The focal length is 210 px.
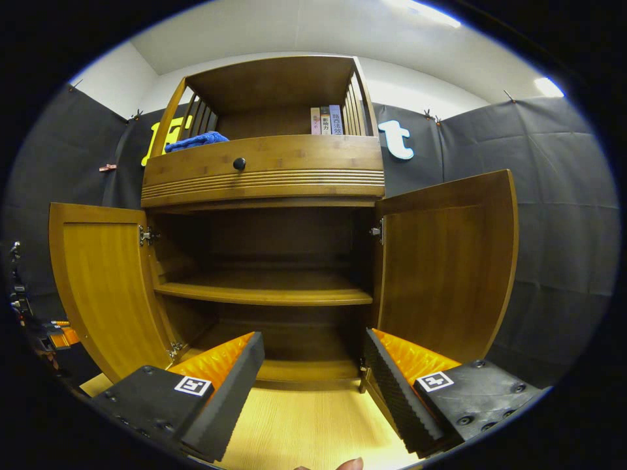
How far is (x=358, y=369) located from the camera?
47.4cm

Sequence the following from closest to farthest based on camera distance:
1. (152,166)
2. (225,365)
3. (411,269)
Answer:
1. (225,365)
2. (411,269)
3. (152,166)

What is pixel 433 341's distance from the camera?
0.210m

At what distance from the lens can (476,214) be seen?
161 mm

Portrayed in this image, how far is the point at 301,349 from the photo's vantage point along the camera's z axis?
23.61 inches

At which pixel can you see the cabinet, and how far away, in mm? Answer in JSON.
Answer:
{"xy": [262, 177], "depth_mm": 389}

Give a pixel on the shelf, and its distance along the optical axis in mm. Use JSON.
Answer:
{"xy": [265, 294], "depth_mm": 448}

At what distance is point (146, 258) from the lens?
0.396 meters

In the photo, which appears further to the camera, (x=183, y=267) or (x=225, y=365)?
(x=183, y=267)

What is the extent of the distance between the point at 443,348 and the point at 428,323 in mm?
48

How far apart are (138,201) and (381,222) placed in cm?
111.1

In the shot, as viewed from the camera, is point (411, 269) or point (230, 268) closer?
point (411, 269)

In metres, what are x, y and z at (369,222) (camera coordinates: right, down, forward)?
(0.129, -0.033, 0.463)

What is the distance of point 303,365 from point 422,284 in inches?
18.68

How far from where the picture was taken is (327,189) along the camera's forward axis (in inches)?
15.38

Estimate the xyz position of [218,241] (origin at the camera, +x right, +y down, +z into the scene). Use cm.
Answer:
(-37.5, 2.6, 76.5)

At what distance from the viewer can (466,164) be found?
0.869 metres

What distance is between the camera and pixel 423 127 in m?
1.033

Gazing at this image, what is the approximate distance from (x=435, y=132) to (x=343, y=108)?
76.5 cm
